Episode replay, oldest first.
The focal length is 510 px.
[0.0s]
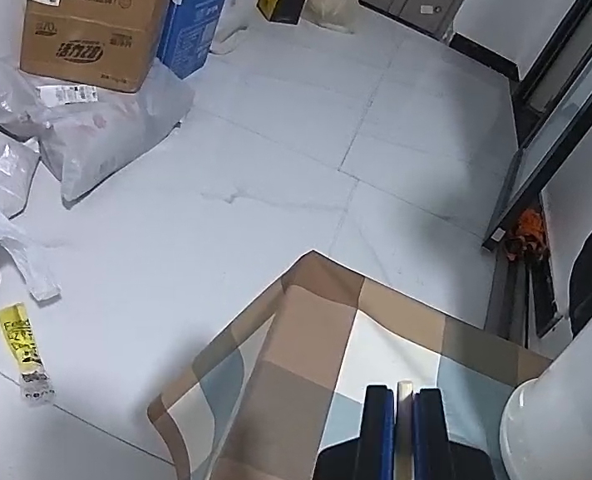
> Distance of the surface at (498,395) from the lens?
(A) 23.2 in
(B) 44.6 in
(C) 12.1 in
(C) 12.1 in
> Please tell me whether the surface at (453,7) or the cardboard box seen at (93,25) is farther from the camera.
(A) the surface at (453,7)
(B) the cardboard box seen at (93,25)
(A) the surface at (453,7)
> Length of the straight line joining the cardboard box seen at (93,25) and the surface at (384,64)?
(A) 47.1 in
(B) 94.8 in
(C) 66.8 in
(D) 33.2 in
(A) 47.1 in
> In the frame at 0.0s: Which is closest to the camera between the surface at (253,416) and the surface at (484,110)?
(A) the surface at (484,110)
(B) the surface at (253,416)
(B) the surface at (253,416)
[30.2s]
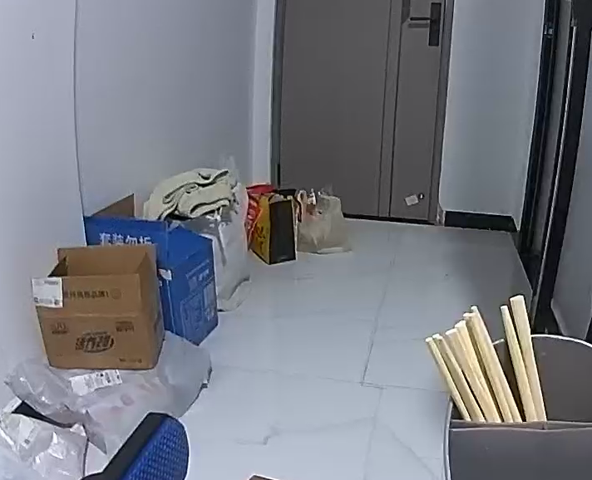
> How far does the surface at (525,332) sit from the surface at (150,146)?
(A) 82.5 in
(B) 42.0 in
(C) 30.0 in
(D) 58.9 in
(D) 58.9 in
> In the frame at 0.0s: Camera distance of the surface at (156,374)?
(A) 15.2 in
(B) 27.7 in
(B) 27.7 in
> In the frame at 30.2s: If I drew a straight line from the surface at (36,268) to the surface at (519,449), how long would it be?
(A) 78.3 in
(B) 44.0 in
(B) 44.0 in
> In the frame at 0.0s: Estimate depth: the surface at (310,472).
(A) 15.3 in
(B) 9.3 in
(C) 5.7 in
(B) 9.3 in
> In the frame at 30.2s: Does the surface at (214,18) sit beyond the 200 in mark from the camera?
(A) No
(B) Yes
(A) No
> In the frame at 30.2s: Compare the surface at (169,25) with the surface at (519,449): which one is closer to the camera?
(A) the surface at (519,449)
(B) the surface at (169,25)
(A) the surface at (519,449)
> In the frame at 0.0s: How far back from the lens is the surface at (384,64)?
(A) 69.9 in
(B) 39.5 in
(A) 69.9 in
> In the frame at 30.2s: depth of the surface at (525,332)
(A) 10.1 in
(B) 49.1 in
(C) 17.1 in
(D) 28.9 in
(A) 10.1 in
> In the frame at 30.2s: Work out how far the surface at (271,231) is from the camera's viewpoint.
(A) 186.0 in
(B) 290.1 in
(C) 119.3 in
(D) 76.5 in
(D) 76.5 in
